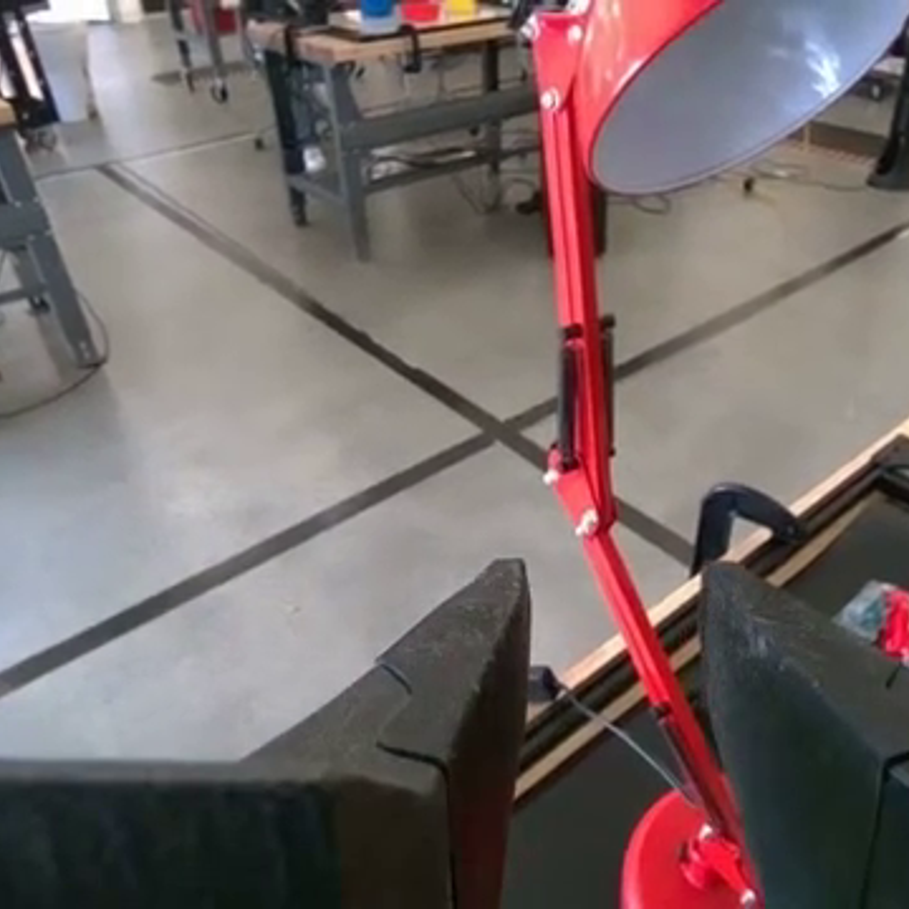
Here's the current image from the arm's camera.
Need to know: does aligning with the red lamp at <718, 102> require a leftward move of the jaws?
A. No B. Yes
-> A
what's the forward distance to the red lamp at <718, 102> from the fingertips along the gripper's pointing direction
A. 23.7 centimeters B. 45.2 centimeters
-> A
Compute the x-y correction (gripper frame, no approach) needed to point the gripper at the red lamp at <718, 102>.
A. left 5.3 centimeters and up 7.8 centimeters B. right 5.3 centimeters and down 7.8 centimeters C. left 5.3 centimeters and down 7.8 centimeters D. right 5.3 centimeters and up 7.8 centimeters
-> D
